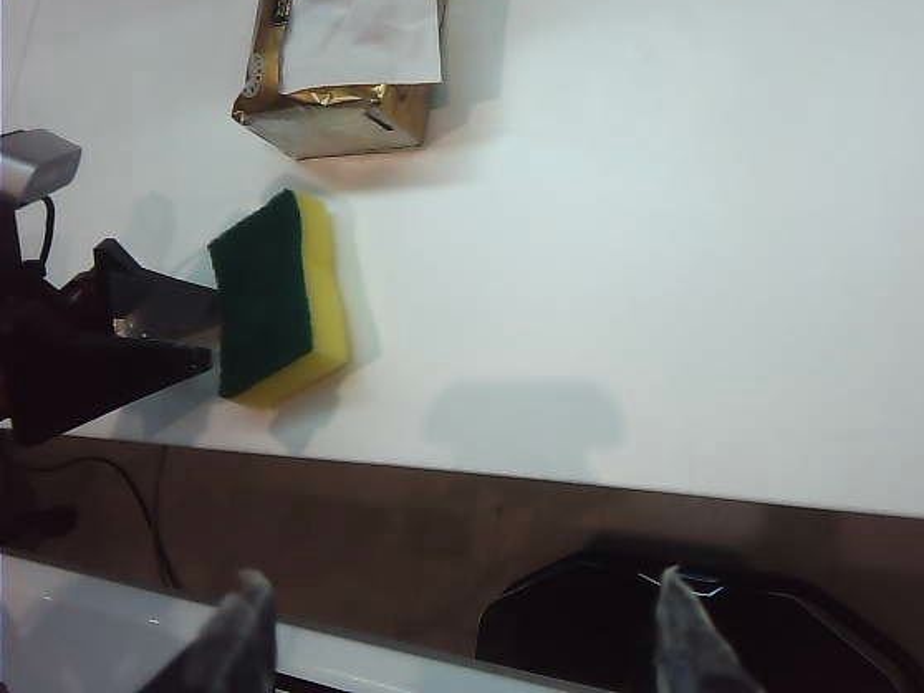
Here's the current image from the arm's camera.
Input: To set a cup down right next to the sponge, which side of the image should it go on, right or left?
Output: Left.
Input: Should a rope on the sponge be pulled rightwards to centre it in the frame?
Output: Yes.
